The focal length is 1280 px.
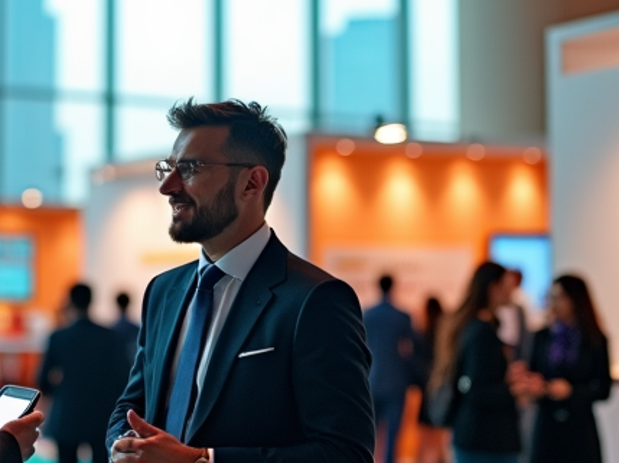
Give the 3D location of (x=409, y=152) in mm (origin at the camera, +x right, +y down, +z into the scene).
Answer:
(875, -709, 11640)

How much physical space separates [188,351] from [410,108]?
589 inches

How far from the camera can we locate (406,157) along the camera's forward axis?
38.4 ft

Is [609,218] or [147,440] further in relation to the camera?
[609,218]

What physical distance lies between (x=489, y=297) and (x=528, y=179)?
22.4 feet

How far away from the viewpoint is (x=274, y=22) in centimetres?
1625

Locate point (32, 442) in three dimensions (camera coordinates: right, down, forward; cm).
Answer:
(-50, 38, 229)

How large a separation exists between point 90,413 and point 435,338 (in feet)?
10.4

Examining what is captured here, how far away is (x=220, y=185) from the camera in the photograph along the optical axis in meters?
2.39

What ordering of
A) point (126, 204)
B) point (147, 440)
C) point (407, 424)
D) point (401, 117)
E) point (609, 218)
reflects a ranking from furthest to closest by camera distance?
point (401, 117) > point (126, 204) > point (407, 424) > point (609, 218) > point (147, 440)

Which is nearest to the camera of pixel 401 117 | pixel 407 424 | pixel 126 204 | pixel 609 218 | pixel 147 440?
pixel 147 440

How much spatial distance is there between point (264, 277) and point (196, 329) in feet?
0.58

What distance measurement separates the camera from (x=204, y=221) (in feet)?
7.83

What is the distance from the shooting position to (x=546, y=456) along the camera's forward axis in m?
6.02

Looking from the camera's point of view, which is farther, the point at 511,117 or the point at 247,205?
the point at 511,117

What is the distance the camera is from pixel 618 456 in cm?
723

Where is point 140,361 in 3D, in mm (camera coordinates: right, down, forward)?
(-349, 269, 2642)

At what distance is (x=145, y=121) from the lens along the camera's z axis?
1527 cm

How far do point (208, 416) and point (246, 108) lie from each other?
1.91ft

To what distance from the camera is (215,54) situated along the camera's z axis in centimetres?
1578

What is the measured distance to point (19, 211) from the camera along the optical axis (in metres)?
14.9

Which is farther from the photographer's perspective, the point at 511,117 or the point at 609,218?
the point at 511,117

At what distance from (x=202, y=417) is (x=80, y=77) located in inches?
514
